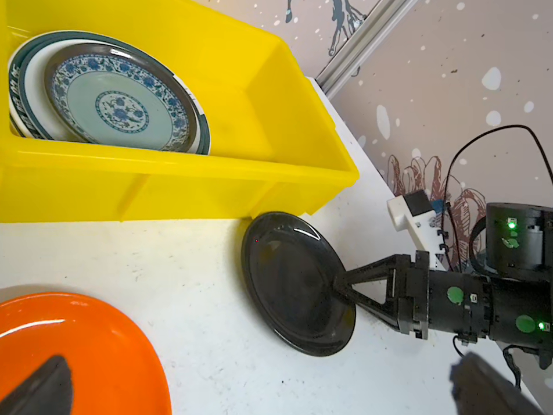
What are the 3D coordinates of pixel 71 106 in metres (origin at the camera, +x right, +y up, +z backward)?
(-0.189, 0.088, -0.345)

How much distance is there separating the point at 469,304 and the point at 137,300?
30.9 cm

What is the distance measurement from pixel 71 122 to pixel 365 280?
339mm

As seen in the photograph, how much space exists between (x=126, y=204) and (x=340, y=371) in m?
0.26

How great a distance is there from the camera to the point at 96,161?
252 millimetres

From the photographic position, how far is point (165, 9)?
427 millimetres

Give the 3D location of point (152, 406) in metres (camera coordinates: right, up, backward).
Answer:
(-0.085, -0.124, -0.283)

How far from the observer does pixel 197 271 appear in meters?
0.38

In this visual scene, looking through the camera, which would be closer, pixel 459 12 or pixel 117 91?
pixel 117 91

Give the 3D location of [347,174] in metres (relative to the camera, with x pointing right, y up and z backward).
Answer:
(0.079, 0.038, -0.445)

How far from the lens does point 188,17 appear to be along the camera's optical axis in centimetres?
44.8

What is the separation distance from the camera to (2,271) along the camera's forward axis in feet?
0.90

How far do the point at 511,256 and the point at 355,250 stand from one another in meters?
0.21

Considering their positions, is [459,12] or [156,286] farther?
[459,12]

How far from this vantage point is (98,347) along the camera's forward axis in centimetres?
28.1

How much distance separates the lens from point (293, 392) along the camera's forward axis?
1.229 feet

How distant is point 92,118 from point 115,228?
10.1 centimetres

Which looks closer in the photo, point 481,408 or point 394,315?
point 481,408

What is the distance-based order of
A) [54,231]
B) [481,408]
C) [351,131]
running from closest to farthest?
[481,408]
[54,231]
[351,131]

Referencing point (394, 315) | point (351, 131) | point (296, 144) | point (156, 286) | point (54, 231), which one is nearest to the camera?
point (54, 231)

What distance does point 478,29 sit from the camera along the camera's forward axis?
0.64 meters

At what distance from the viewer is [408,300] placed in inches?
16.17

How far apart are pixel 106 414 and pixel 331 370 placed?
22.1 cm
